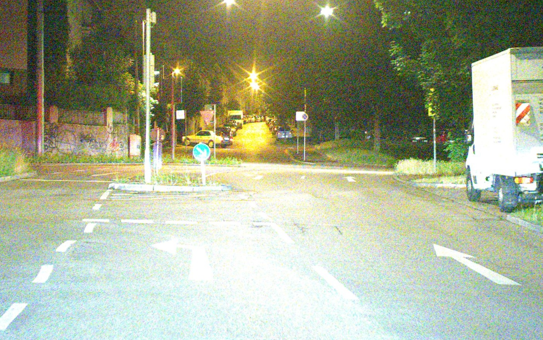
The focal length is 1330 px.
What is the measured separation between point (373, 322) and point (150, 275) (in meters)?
3.68

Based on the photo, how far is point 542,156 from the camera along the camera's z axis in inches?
931

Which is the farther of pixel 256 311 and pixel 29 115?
pixel 29 115

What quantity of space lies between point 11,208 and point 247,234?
6.28 m

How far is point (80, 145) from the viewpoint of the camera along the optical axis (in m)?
62.8

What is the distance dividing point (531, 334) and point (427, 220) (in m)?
13.1

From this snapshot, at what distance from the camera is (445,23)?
3681cm

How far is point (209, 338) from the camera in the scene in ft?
31.3

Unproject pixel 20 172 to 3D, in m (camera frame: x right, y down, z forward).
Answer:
(-6.82, 0.07, 35.95)

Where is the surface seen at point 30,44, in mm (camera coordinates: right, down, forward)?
(-11853, -6110, 64996)

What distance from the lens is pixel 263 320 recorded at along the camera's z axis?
1069 centimetres

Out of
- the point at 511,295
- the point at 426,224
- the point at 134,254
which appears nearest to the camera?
the point at 511,295

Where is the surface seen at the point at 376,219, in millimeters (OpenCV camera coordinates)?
(1804, 846, 22816)

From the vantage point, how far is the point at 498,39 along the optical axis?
34.8 meters

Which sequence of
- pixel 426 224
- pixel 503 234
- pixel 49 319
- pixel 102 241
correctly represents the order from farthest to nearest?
pixel 426 224
pixel 503 234
pixel 102 241
pixel 49 319

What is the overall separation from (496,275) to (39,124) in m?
48.1

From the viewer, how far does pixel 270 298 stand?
12.1m

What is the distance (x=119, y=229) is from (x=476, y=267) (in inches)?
244

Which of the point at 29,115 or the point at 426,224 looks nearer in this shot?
the point at 426,224

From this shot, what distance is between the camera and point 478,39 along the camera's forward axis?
34.5 m

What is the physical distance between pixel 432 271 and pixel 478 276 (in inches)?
27.8

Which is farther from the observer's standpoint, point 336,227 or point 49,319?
point 336,227

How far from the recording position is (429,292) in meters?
12.8
